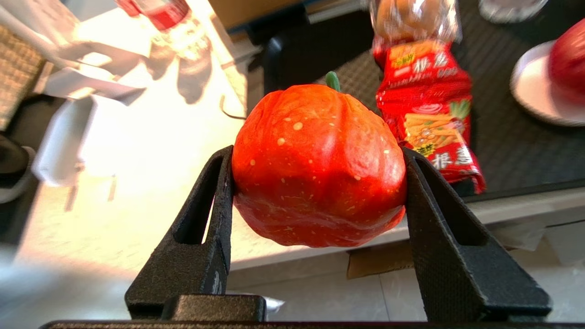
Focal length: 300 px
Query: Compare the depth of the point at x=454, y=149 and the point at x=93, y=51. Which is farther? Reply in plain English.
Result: The point at x=93, y=51 is more distant.
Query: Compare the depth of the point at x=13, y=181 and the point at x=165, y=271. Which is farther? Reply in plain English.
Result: The point at x=13, y=181 is more distant.
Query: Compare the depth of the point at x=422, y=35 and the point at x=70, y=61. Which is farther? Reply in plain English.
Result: The point at x=70, y=61 is more distant.
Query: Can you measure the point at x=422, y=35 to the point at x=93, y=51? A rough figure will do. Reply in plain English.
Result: I'd say 600mm.
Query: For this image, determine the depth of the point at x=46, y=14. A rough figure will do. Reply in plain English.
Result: The depth is 508mm.
